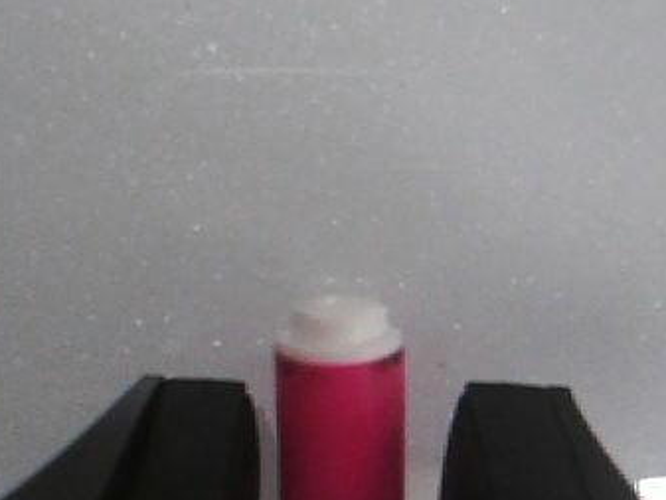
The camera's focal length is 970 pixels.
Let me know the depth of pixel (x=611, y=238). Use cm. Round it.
12 cm or so.
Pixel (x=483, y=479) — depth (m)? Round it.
The camera is 0.10 m from pixel (x=483, y=479).
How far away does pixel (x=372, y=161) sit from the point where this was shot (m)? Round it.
Around 0.12 m.
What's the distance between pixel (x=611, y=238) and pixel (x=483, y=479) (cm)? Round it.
They're about 4 cm apart.
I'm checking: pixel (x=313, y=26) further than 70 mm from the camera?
yes
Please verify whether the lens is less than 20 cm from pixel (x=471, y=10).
yes
